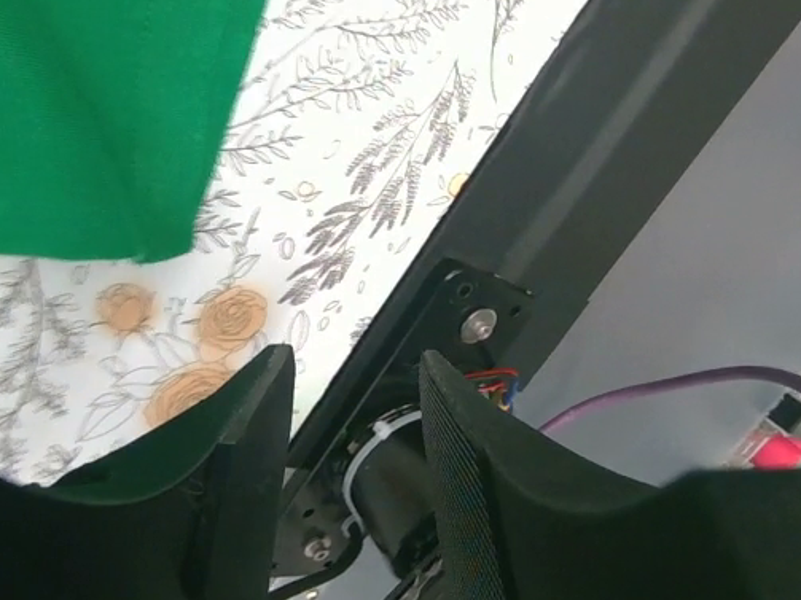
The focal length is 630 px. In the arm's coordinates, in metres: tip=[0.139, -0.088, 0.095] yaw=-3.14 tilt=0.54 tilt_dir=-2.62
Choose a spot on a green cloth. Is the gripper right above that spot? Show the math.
Green cloth: pixel (56, 43)
Spot straight below the gripper: (237, 208)
Offset right in the picture ≈ -0.043 m
Offset up in the picture ≈ 0.060 m
Picture right, in the arm's axes = (cos(yaw), sin(yaw)) = (cos(-3.14), sin(-3.14)) = (-1.000, -0.002)
Picture up, in the arm's axes = (-sin(yaw), cos(yaw)) = (0.002, -1.000)
Move = offset right × picture right + offset up × picture up = -0.043 × (-1.000, -0.002) + 0.060 × (0.002, -1.000) = (0.043, -0.060) m
New position = tip + move = (0.139, -0.088) + (0.043, -0.060) = (0.182, -0.148) m
Distance to move = √(0.043² + (-0.060)²) = 0.074 m
Lined up (within 0.02 m)? 0.074 ≥ 0.02, so no
